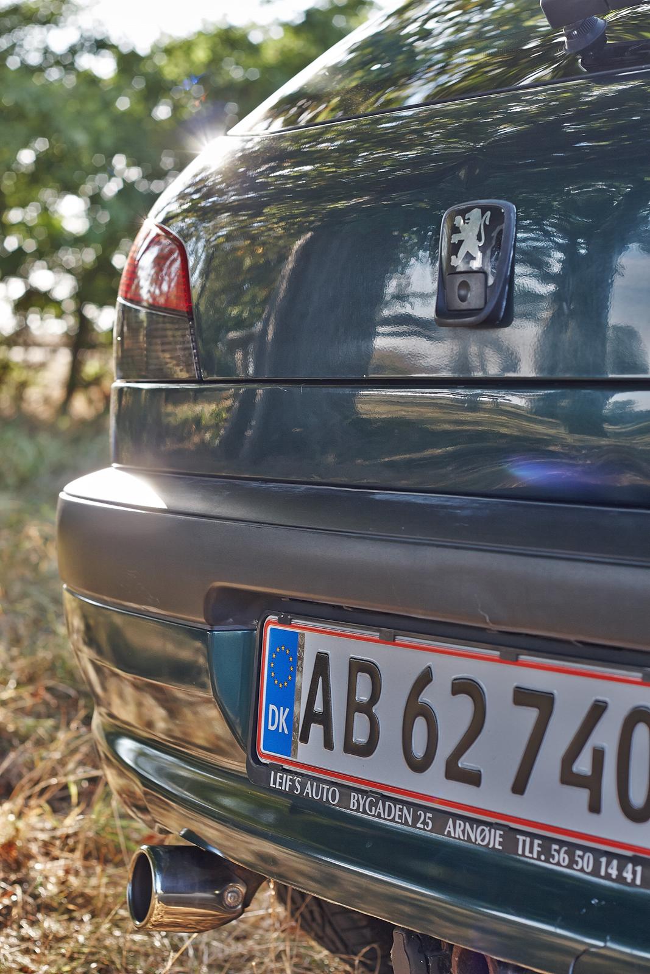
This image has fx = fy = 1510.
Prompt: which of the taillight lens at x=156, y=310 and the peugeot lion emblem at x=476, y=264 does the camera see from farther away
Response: the taillight lens

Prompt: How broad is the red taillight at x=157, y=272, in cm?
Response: 9.7 centimetres

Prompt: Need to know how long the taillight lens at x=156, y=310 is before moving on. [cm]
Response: 16.7 centimetres

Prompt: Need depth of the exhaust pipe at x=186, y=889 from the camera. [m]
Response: 1.528 metres

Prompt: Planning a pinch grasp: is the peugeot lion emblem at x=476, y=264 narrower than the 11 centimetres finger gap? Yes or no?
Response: yes

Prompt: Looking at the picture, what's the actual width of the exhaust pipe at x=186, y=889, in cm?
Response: 8.8 centimetres

